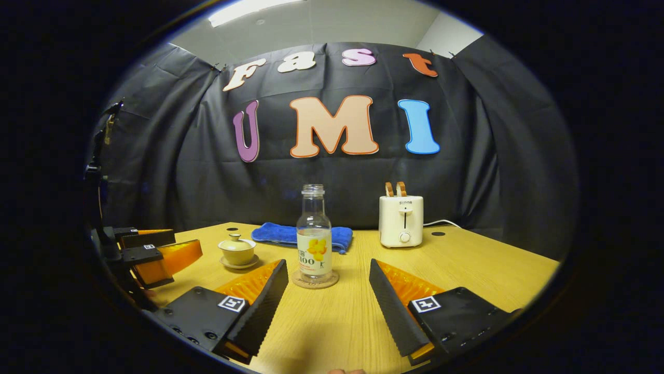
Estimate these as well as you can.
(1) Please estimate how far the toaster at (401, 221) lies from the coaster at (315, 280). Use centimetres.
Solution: 31.7
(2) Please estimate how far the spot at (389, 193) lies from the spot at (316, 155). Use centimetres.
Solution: 36.9
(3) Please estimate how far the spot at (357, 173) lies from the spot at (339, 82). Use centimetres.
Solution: 55.7
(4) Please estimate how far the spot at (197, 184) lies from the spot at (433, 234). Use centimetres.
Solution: 132.4
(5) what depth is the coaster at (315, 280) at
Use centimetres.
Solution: 28.3
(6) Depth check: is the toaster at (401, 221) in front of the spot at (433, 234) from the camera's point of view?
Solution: Yep.
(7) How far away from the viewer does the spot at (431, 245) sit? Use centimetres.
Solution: 45.7
